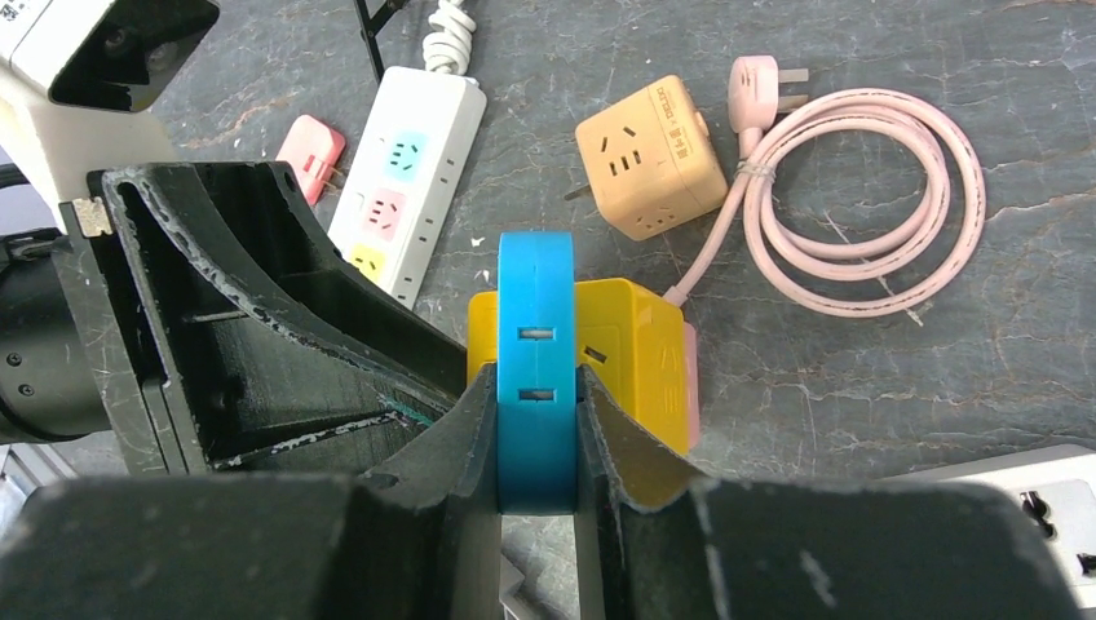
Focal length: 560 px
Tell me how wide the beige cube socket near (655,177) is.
about 2 inches
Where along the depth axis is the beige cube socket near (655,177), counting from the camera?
about 10 inches
